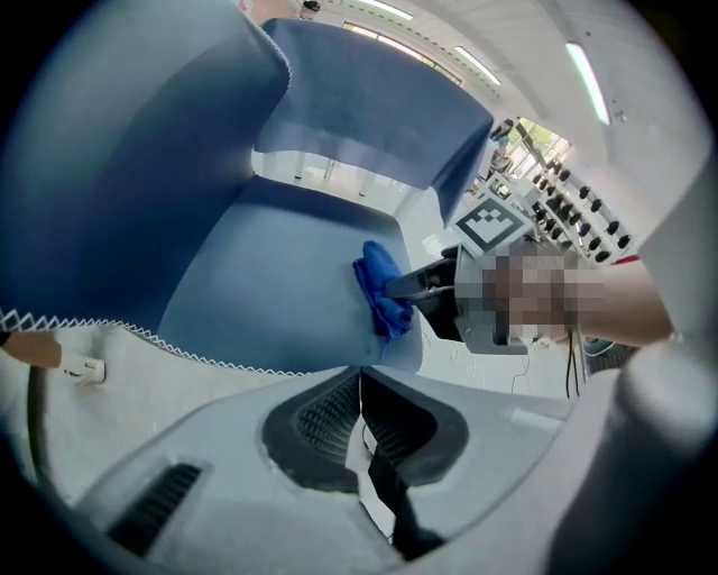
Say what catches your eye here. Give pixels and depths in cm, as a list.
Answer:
- cloth (380,291): 24.4 cm
- seat (269,282): 22.2 cm

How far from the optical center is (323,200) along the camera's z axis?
0.356 metres

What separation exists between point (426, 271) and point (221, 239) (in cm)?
30.1

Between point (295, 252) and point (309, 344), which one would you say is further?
point (295, 252)

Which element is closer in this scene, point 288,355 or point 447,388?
point 447,388

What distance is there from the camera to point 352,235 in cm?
33.4

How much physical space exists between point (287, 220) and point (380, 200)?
4.093ft

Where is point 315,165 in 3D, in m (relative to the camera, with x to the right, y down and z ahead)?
(-0.376, -1.019, 1.250)

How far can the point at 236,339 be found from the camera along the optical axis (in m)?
0.171

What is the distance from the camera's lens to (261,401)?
0.060 m

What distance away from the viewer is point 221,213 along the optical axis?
0.755 ft

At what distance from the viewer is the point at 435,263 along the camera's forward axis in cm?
18.1

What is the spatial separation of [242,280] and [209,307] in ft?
0.188

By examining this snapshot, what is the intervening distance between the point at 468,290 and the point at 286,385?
16.2 cm

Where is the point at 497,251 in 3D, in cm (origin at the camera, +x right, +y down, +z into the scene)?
(12.4, -3.0, 12.6)

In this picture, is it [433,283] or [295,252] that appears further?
[295,252]

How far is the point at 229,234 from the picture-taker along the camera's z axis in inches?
8.93

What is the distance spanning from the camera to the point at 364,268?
0.271m
